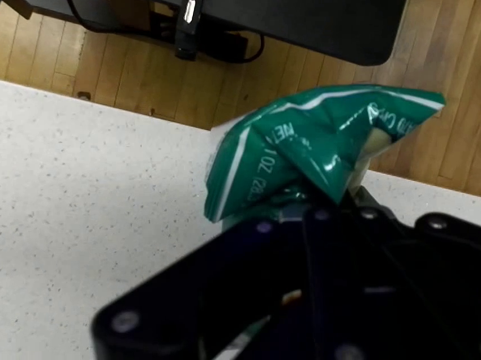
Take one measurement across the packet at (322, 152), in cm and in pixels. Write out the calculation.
True span ≈ 4.1 cm
Opposite edges: (304, 91), (338, 203)
Span in pixels = √((338 - 304)² + (203 - 91)²) = 117 px
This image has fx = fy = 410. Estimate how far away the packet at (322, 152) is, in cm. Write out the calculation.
Depth = focal length · true span / span in pixels = 410 · 4.1 / 117 = 14.4 cm
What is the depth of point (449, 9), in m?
1.30
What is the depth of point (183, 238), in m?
0.40
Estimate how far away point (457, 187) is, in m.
1.37
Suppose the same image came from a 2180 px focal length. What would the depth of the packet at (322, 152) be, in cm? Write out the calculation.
Depth = focal length · true span / span in pixels = 2180 · 4.1 / 117 = 76.4 cm
